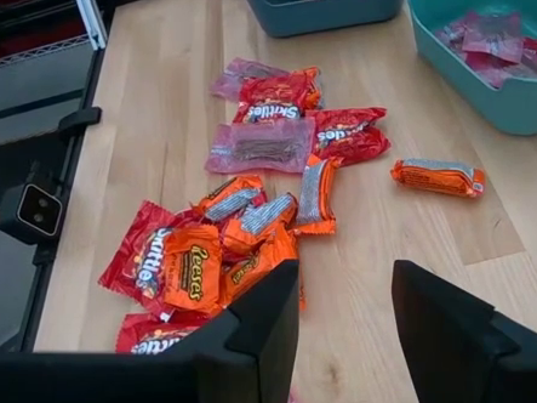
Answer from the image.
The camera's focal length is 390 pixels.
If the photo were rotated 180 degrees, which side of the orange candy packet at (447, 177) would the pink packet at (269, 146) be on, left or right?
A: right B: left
A
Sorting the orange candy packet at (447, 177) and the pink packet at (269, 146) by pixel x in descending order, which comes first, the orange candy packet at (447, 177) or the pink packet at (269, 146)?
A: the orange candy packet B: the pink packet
A
